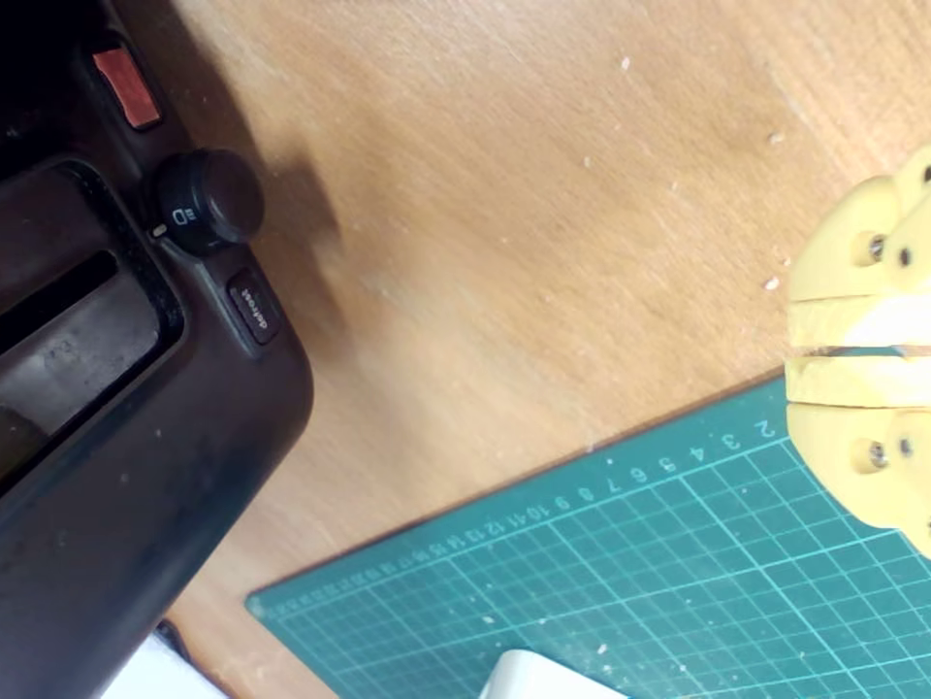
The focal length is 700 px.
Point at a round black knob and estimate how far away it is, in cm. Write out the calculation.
Position in the image: (209, 192)
Edge pixels: (161, 213), (259, 186)
Span in the image = √((259 - 161)² + (213 - 186)²) = 102 px
Real span ≈ 3.9 cm
Depth = focal length × real span / span in the image = 700 × 3.9 / 102 = 26.8 cm
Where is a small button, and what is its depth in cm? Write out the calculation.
Position in the image: (248, 289)
Edge pixels: (236, 275), (275, 335)
Span in the image = √((275 - 236)² + (335 - 275)²) = 72 px
Real span ≈ 3.1 cm
Depth = focal length × real span / span in the image = 700 × 3.1 / 72 = 30.1 cm
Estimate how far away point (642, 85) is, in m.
0.251
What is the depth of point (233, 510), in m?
0.288
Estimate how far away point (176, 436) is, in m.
0.263
